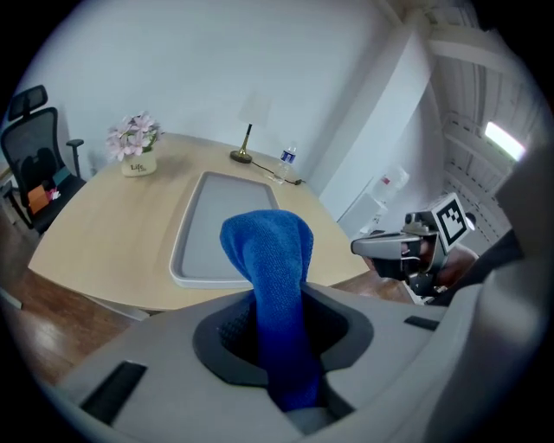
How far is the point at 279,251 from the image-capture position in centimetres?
9.5

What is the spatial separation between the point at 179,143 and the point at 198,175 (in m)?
0.41

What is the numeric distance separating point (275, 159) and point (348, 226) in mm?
1233

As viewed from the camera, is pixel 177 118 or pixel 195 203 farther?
pixel 177 118

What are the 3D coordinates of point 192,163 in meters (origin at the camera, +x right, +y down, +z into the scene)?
(-0.361, -0.241, 0.475)

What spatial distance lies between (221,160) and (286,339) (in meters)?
0.72

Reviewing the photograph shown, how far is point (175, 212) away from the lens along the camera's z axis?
0.28m

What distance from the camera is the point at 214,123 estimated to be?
2.357ft

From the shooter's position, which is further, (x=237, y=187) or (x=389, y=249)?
(x=237, y=187)

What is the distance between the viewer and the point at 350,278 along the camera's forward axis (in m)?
0.35

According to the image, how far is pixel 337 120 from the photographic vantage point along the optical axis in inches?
35.69

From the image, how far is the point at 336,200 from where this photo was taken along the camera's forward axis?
4.205 ft

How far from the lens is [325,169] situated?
1.10 m

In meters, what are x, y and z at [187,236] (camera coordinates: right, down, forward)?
(-0.185, 0.034, 0.237)

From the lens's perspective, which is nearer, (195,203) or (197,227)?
(197,227)

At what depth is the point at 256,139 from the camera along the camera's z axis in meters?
0.89

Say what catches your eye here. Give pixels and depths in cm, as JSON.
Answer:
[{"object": "cloth", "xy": [268, 260], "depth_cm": 9.2}, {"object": "tray", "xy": [216, 225], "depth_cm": 29.3}]

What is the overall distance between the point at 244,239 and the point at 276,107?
3.443 ft
